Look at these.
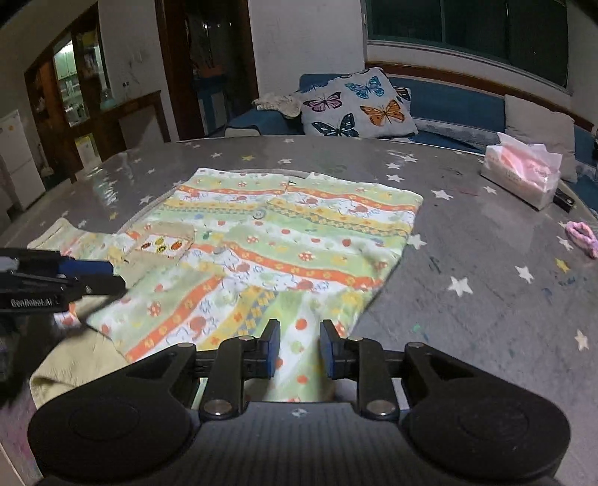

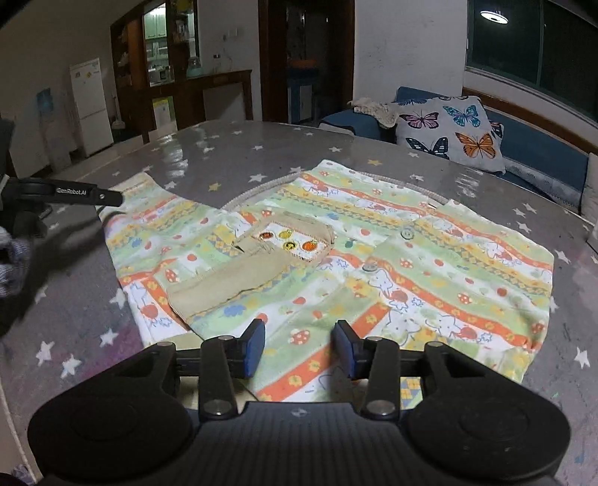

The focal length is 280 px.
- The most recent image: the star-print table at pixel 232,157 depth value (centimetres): 45
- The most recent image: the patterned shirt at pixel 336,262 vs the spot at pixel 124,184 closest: patterned shirt at pixel 336,262
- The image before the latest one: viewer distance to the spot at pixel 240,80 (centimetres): 308
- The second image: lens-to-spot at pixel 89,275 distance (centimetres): 23
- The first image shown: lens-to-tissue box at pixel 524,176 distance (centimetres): 30
